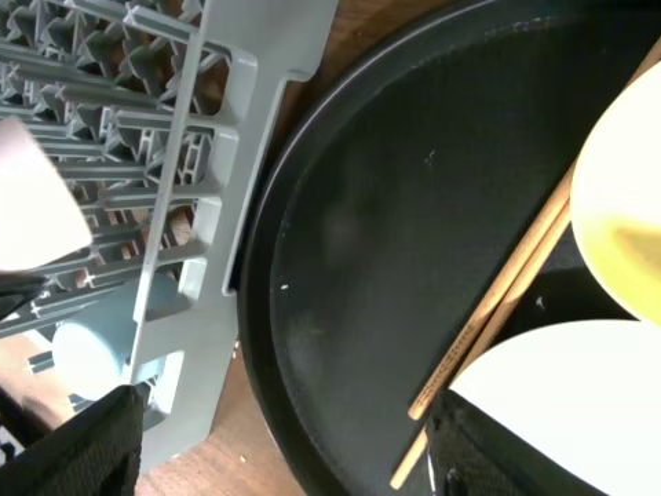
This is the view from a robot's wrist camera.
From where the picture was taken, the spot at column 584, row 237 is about 20 centimetres away.
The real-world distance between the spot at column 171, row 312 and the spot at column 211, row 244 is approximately 5 centimetres.
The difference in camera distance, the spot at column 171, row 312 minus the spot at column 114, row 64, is -8 centimetres.
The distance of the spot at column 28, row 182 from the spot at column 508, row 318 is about 26 centimetres.
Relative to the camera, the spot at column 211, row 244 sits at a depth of 27 centimetres.
